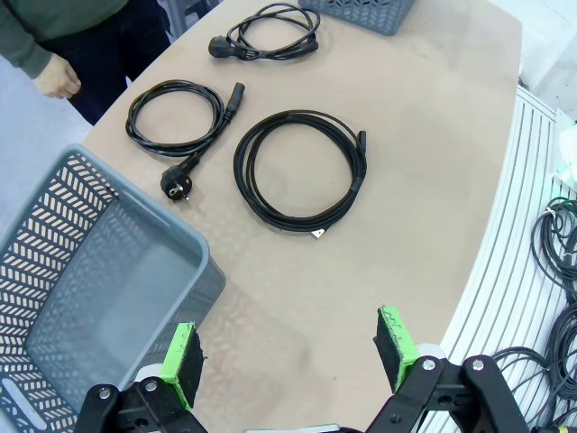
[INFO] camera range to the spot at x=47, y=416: 0.258 metres
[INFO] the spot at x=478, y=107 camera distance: 0.458 metres
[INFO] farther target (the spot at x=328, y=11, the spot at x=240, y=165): The spot at x=328, y=11
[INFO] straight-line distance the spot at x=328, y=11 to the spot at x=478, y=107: 0.319 metres
